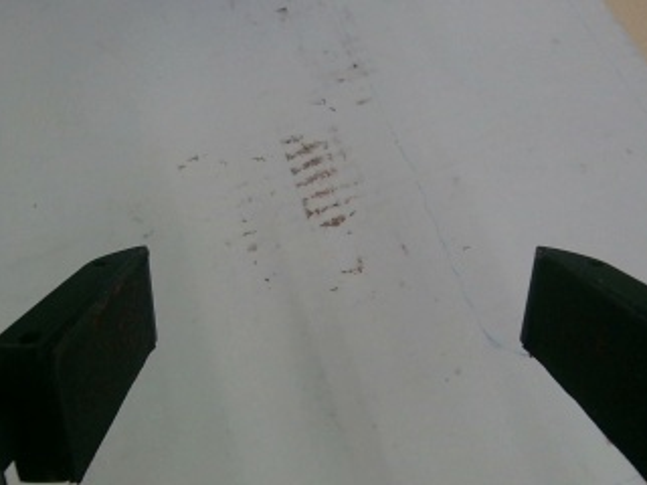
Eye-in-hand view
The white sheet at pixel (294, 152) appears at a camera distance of 30.1 cm.
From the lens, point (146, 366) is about 25.1 cm away.
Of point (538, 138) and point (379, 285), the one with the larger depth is point (538, 138).
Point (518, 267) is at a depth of 28.5 cm.
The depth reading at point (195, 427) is 24.3 cm.
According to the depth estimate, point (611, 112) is 32.8 cm from the camera.
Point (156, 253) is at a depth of 27.3 cm.
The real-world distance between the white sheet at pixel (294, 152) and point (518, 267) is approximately 16.4 cm.
